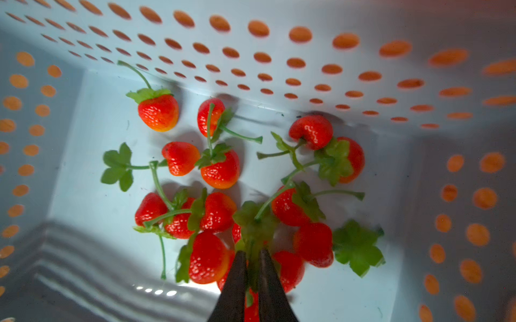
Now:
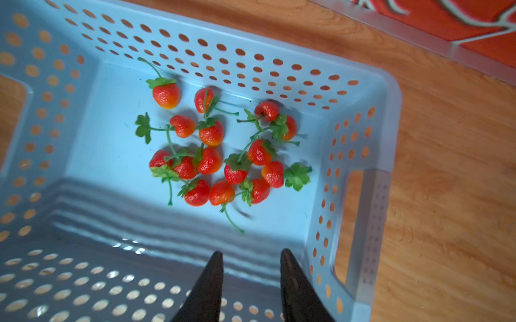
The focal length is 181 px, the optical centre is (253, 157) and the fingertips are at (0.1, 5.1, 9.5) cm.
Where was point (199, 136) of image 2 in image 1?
[202, 176]
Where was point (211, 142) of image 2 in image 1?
[219, 184]
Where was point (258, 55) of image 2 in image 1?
[298, 32]
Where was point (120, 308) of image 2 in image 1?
out of view
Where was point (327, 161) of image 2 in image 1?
[431, 228]
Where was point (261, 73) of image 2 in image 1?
[303, 69]
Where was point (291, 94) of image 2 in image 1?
[359, 104]
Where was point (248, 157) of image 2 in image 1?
[273, 213]
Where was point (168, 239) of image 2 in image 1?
[162, 318]
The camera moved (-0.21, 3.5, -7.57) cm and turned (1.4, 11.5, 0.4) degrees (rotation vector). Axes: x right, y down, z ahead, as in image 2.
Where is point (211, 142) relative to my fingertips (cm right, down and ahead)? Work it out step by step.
Same point in image 1: (219, 184)
Lens distortion: small
With the camera's turn undone = (219, 184) rotated by (-1.4, -11.5, -0.4) degrees = (179, 191)
Disparity in y = 191 − 142 = 49 px
Pixels from centre = 191 − 157 = 34 px
Depth = (focal length × move down − pixels from centre × move ahead) ÷ disparity = (181 × 3.5 − 34 × (-7.57)) ÷ 49 = (633.5 − (-257.38)) ÷ 49 = 890.88 ÷ 49 = 18.2 cm
Right of the camera = (x − centre x) × depth ÷ focal length = (211 − 253) × 18.2 ÷ 181 = -4.2 cm
Down from the camera = (y − centre y) × depth ÷ focal length = (142 − 157) × 18.2 ÷ 181 = -1.5 cm
From the fingertips = (right, down, depth) − fingertips = (-4.2, -1.5, 18.2) − (0.1, 5.1, 9.5) = (-4.3, -6.6, 8.7) cm
Between the fingers? no
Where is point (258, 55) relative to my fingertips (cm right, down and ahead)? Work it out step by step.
Same point in image 1: (298, 32)
Lens distortion: small, but non-square pixels can throw off triangulation
Estimated depth ≈ 14.1 cm
Right of the camera ≈ 0.4 cm
Down from the camera ≈ -7.4 cm
From the fingertips = (right, down, depth) − fingertips = (0.4, -7.4, 14.1) − (0.1, 5.1, 9.5) = (0.3, -12.5, 4.6) cm
Between the fingers? no
